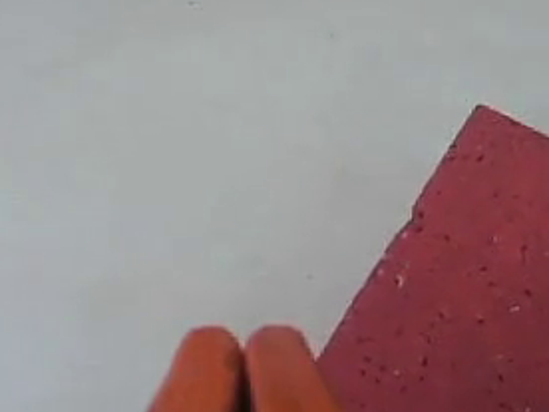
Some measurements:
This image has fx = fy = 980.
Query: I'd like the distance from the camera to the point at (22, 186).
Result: 316 mm
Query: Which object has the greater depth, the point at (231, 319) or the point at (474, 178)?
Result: the point at (231, 319)
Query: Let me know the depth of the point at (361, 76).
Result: 336 mm
